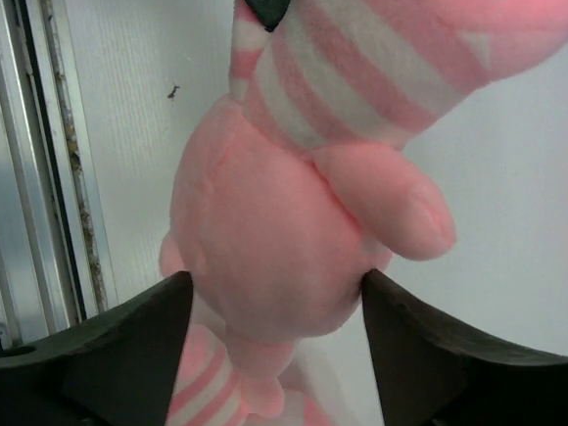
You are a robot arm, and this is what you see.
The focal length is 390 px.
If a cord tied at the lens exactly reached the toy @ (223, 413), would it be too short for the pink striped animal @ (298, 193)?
no
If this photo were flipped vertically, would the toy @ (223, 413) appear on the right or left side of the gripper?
left
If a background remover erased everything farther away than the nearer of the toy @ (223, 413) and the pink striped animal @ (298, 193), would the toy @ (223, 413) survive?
no
